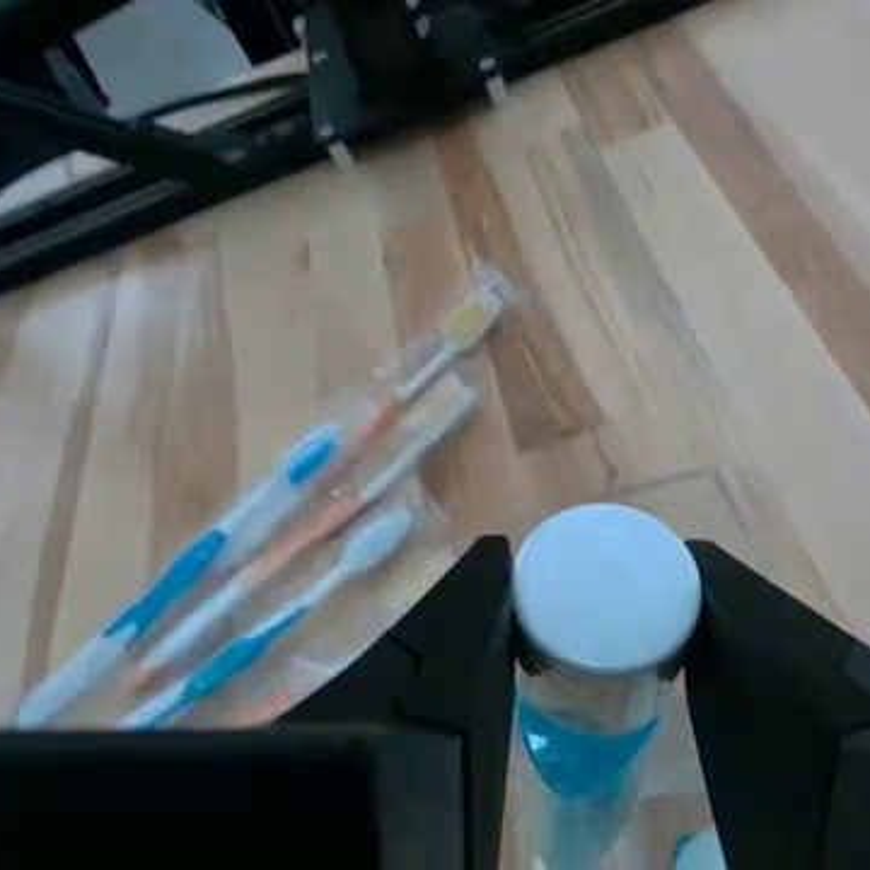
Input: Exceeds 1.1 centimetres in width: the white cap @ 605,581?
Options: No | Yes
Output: Yes
